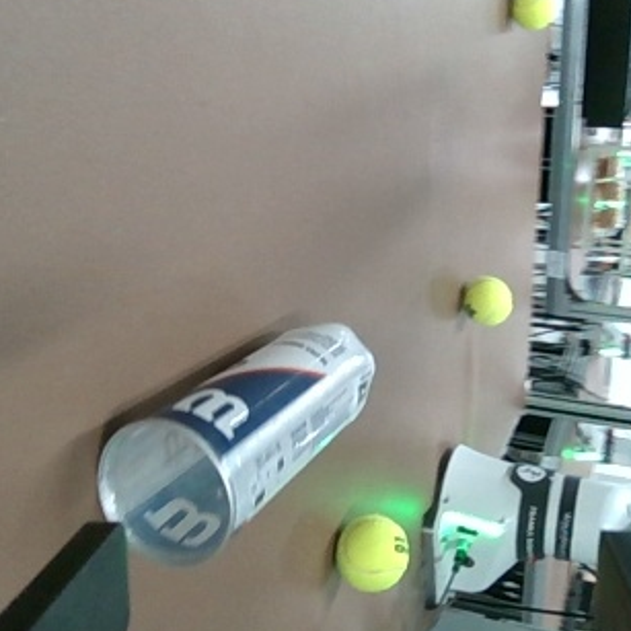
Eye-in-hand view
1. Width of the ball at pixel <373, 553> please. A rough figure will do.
0.07 m, roughly.
